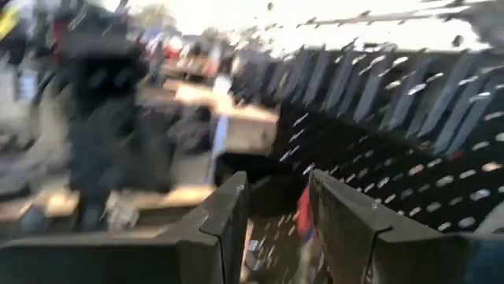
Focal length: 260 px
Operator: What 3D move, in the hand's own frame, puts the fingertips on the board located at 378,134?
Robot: 5.1 inches right; 1.4 inches down; 6.7 inches forward
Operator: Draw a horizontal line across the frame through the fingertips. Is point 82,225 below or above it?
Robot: Below
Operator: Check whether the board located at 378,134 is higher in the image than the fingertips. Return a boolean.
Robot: True
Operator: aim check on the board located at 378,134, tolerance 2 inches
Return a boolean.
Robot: False
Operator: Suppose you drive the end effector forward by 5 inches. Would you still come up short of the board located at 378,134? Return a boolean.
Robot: True
